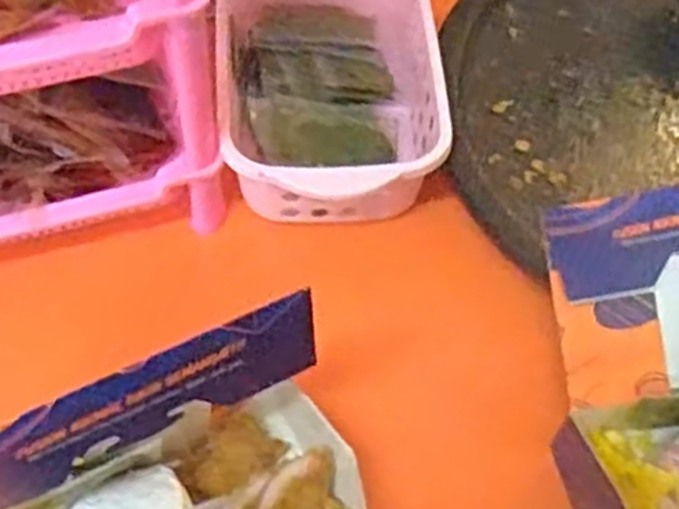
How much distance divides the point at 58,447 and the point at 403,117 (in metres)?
0.361

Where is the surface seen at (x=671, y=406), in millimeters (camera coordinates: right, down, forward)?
(175, 80, 496)

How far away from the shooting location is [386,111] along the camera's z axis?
65.1 centimetres

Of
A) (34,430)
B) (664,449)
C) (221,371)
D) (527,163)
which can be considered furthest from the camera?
(527,163)

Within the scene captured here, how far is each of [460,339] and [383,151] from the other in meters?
0.147

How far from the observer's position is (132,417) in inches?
15.54

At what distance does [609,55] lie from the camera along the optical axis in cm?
67.0

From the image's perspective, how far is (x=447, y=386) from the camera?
0.569 metres

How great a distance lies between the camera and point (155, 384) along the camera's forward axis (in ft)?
1.288

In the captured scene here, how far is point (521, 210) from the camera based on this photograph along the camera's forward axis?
59.8 cm

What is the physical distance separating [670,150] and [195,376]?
39.1 centimetres

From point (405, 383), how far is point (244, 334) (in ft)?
0.644

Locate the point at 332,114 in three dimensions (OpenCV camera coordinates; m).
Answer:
(-0.005, -0.099, 0.648)

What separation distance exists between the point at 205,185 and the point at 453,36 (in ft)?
0.686

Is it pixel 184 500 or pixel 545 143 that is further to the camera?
pixel 545 143

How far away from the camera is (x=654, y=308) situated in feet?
1.622

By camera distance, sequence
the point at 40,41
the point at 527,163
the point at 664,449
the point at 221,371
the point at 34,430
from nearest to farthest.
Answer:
the point at 34,430 → the point at 221,371 → the point at 40,41 → the point at 664,449 → the point at 527,163

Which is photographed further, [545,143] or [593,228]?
[545,143]

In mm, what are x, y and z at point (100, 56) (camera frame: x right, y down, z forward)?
(-126, -104, 478)

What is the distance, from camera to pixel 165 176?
1.867ft

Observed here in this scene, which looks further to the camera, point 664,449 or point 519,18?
point 519,18

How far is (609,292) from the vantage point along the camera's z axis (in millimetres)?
490

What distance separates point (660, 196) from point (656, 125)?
0.165 m
